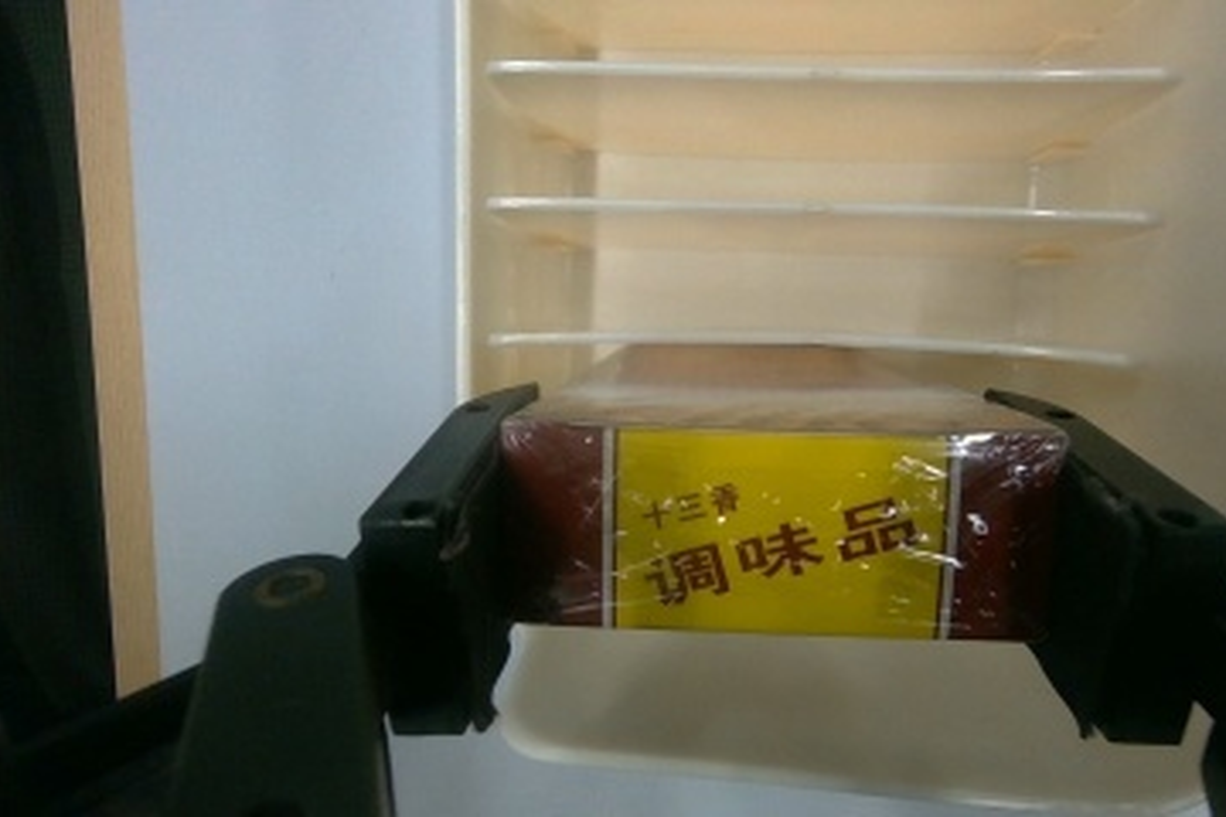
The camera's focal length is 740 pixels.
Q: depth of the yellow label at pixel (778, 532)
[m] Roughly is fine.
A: Approximately 0.07 metres.
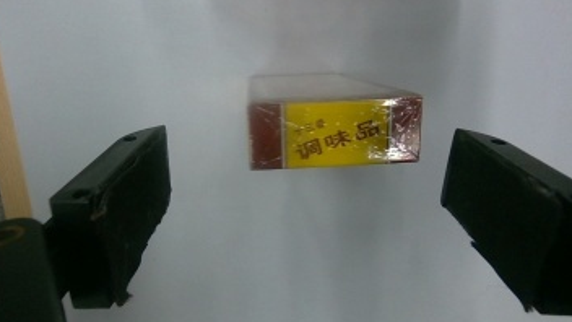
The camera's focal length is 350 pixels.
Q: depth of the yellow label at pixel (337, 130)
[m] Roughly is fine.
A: Approximately 0.12 metres.
